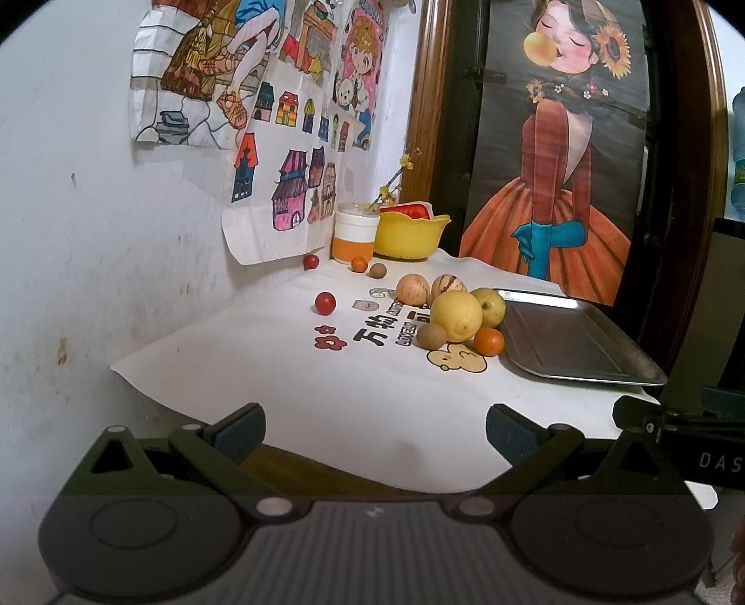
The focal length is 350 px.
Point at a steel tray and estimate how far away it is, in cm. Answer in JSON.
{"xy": [554, 337], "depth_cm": 42.2}
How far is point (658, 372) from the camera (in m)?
0.299
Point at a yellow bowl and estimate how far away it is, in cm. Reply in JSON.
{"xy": [404, 238], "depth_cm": 67.9}
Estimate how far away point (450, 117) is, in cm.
92.6
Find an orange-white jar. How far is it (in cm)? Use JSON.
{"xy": [355, 223], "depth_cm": 60.5}
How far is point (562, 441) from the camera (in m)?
0.080
